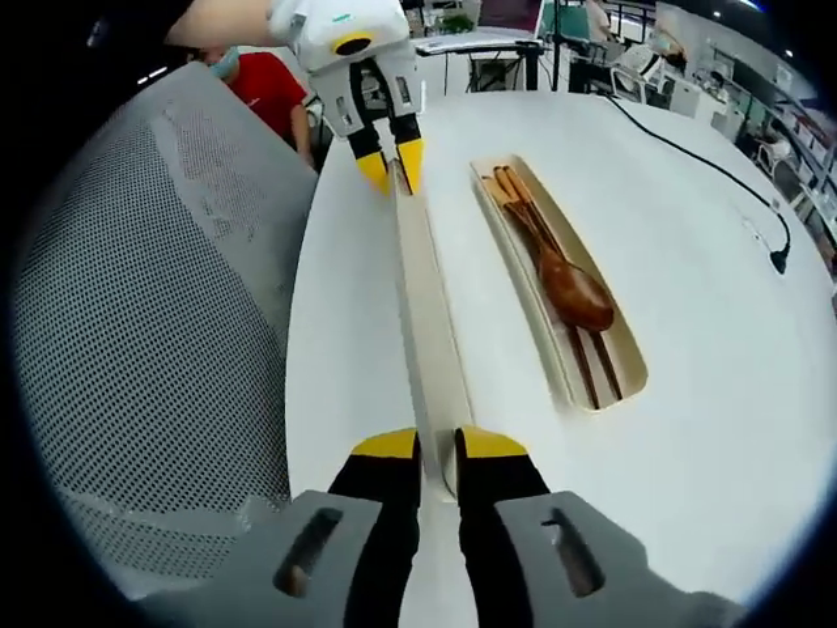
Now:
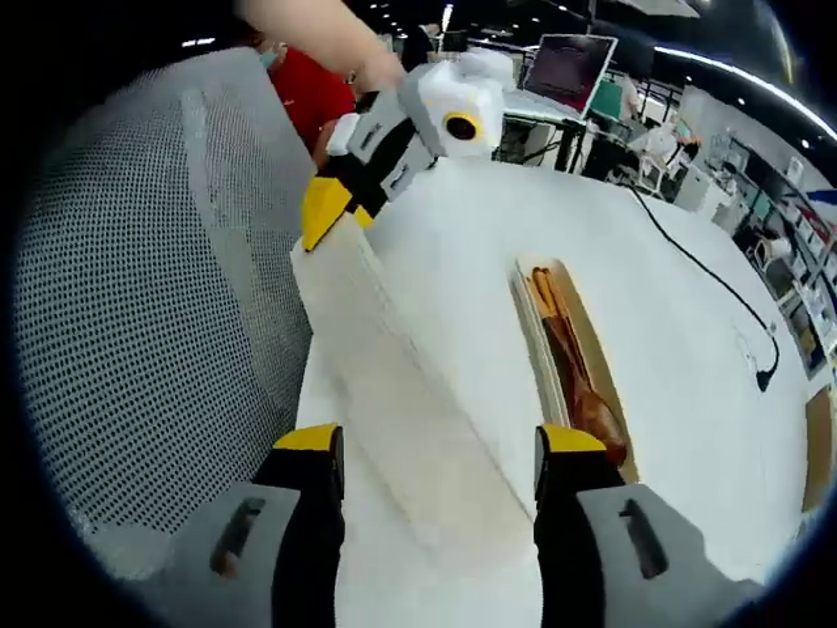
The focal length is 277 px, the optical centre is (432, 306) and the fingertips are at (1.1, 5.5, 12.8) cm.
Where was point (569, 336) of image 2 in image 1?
[535, 217]
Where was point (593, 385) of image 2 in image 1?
[567, 257]
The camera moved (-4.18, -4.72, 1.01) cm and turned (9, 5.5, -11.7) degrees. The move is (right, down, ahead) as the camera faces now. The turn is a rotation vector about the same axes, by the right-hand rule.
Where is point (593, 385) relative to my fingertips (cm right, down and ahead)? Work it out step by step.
Match in image 1: (567, 257)
Lens distortion: too large to triangulate
Estimated depth ≈ 18.4 cm
Right of the camera ≈ 12.5 cm
Down from the camera ≈ 6.1 cm
From the fingertips = (right, down, depth) − fingertips = (12.5, 6.1, 18.4) − (1.1, 5.5, 12.8) = (11.4, 0.6, 5.6) cm
If I closed now, would that point be between the fingertips? no
